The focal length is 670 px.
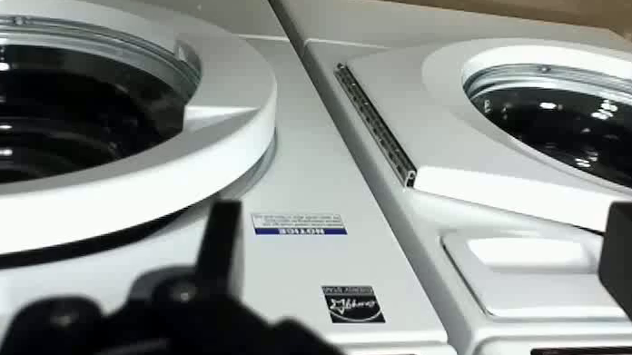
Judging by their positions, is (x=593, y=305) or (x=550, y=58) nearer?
(x=593, y=305)

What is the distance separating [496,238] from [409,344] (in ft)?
0.489

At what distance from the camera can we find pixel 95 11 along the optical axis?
751 mm

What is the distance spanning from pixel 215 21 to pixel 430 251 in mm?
612

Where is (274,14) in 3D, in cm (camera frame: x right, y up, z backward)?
(-6.7, 26.5, -106.8)

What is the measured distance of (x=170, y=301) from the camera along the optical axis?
0.112 m

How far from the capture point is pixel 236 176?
0.536 metres

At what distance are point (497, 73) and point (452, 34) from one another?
218mm

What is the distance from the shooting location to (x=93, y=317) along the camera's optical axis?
10.8cm

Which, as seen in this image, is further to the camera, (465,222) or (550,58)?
(550,58)

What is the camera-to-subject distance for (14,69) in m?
0.733

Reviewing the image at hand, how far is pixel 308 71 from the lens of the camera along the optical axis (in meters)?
0.899

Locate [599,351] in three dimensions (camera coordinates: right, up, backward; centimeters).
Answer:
(18.4, -11.3, -44.4)

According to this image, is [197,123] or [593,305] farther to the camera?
[197,123]

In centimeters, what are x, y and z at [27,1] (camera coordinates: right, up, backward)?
(-32.5, 19.9, -73.5)

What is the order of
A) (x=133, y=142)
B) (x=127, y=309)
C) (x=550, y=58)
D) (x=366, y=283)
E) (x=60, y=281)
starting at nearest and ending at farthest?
1. (x=127, y=309)
2. (x=60, y=281)
3. (x=366, y=283)
4. (x=133, y=142)
5. (x=550, y=58)

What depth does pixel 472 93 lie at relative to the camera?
880mm

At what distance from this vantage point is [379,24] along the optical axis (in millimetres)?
1103

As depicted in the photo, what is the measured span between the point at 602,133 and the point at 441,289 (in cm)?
60.1

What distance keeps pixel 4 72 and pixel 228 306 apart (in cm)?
71.2

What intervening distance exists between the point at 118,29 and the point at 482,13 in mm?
818

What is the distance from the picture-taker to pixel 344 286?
0.470 metres

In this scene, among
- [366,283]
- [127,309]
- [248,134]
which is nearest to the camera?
[127,309]
